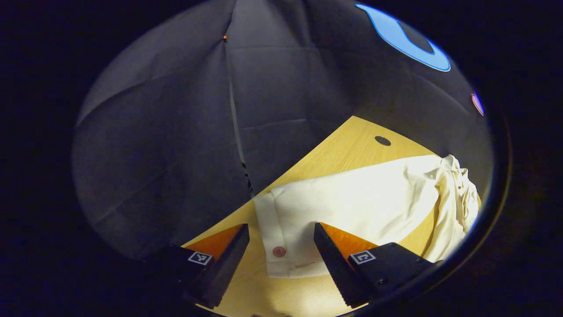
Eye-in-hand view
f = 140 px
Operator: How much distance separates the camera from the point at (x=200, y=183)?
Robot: approximately 49.9 centimetres
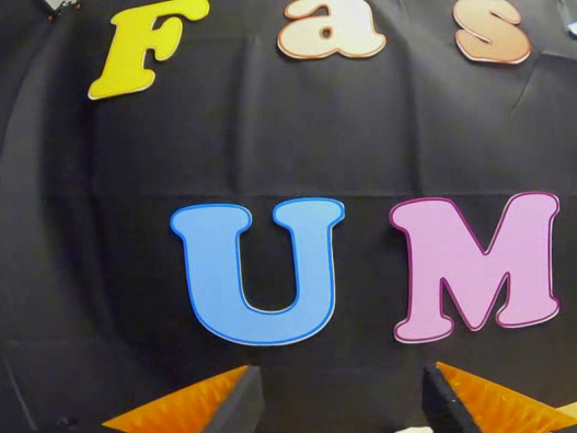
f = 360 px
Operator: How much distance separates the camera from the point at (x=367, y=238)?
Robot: approximately 62.1 centimetres
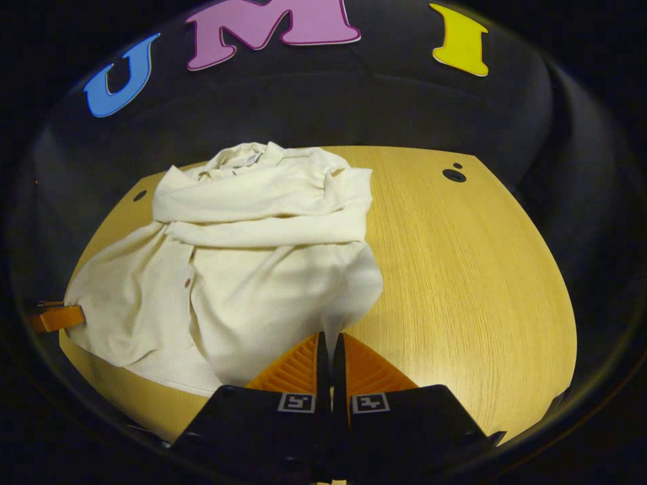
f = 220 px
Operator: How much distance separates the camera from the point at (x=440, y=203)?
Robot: approximately 32.4 centimetres
